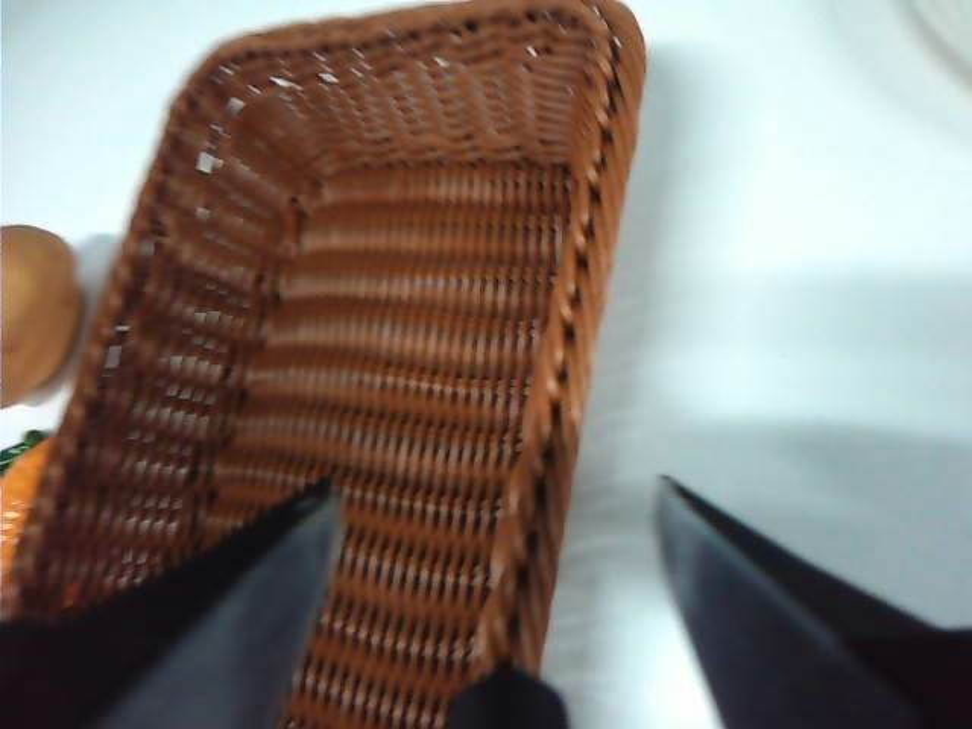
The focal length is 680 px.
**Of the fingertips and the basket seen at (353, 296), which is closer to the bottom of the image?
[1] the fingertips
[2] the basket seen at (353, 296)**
1

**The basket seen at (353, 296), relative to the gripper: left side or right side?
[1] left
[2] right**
1

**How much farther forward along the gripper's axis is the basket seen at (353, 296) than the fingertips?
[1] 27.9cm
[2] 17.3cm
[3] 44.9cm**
2

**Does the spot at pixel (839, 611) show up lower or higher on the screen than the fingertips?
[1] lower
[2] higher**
1

